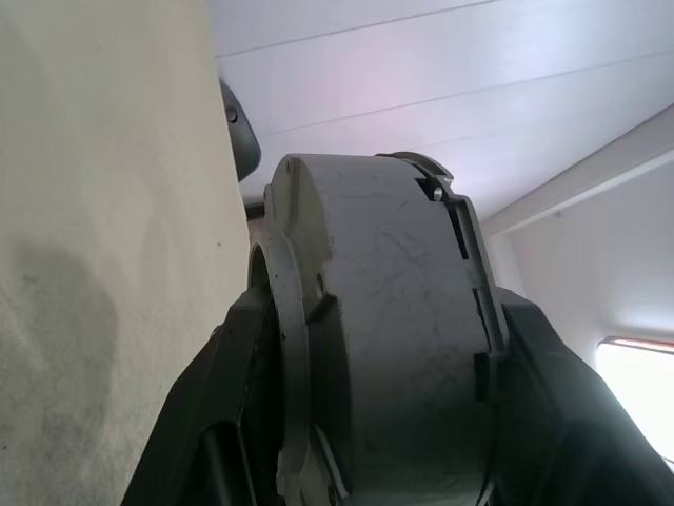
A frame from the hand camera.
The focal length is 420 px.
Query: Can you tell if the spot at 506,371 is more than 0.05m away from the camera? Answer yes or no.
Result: Yes
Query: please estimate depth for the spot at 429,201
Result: Roughly 0.08m
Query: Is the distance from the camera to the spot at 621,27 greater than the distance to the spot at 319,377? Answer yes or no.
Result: Yes
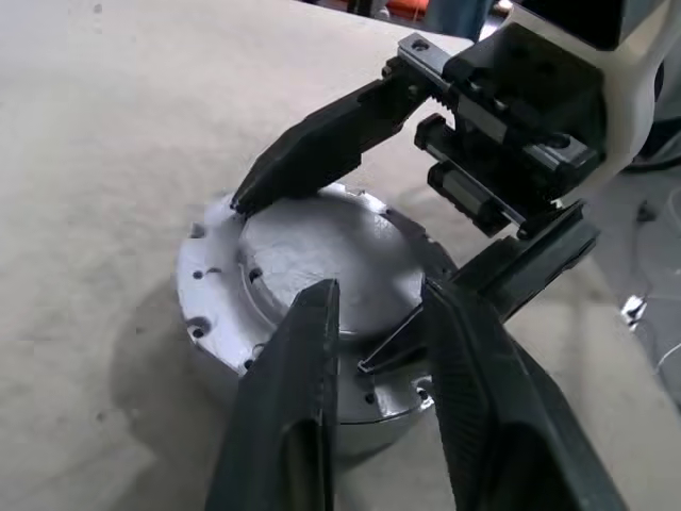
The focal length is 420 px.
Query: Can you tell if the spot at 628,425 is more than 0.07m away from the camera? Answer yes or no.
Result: Yes
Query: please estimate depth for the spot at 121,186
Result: Roughly 0.17m
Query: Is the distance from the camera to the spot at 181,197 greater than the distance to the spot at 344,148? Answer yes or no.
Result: Yes
